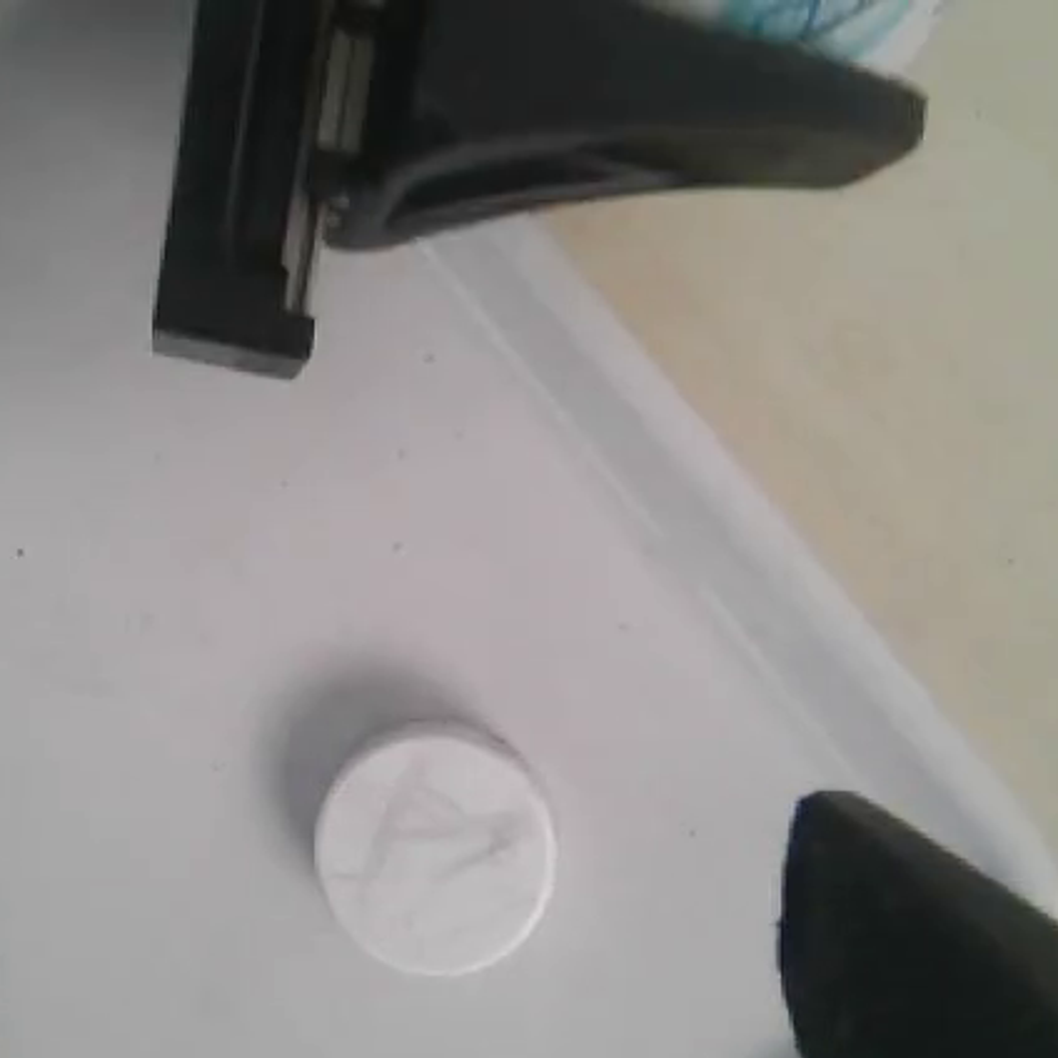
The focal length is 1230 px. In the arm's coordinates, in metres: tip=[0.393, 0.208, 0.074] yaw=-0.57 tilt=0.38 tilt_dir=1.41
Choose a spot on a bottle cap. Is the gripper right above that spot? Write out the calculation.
Bottle cap: at (432, 847)
Going straight down, the gripper lands at: (444, 755)
Gap right in the image: about -0.002 m
Gap up in the image: about -0.015 m
Image right, in the arm's axes = (cos(yaw), sin(yaw)) = (cos(-0.57), sin(-0.57)) = (0.842, -0.540)
Image up, in the arm's axes = (-sin(yaw), cos(yaw)) = (0.540, 0.842)
Move = gap right * image right + gap up * image up = -0.002 * (0.842, -0.540) + (-0.015) * (0.540, 0.842) = (-0.010, -0.012) m
Target = tip + move = (0.393, 0.208) + (-0.010, -0.012) = (0.383, 0.196) m
Length of the move = sqrt((-0.010)^2 + (-0.012)^2) = 0.016 m
Lined up (within 0.02 m)? 0.016 < 0.02, so yes
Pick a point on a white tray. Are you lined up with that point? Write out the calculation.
White tray: at (46, 625)
Going straight down, the gripper lands at: (444, 755)
Gap right in the image: about -0.072 m
Gap up in the image: about 0.018 m
Image right, in the arm's axes = (cos(yaw), sin(yaw)) = (cos(-0.57), sin(-0.57)) = (0.842, -0.540)
Image up, in the arm's axes = (-sin(yaw), cos(yaw)) = (0.540, 0.842)
Move = gap right * image right + gap up * image up = -0.072 * (0.842, -0.540) + 0.018 * (0.540, 0.842) = (-0.051, 0.054) m
Target = tip + move = (0.393, 0.208) + (-0.051, 0.054) = (0.342, 0.262) m
Length of the move = sqrt((-0.051)^2 + 0.054^2) = 0.074 m
Lined up (within 0.02 m)? 0.074 >= 0.02, so no
